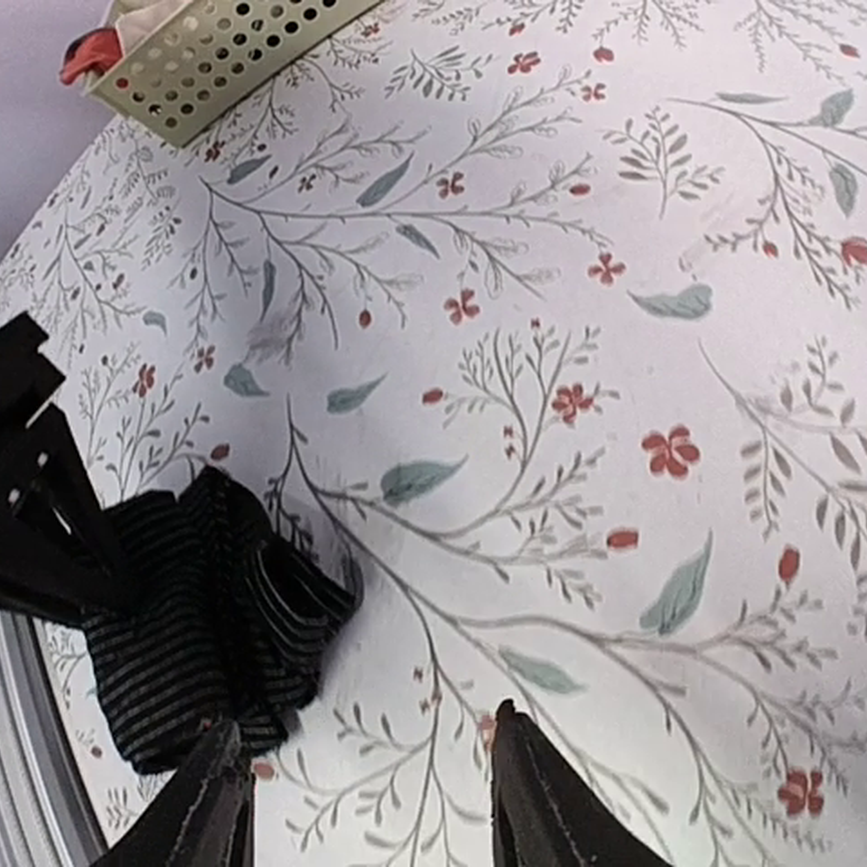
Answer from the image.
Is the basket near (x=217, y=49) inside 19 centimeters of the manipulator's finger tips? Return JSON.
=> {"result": false}
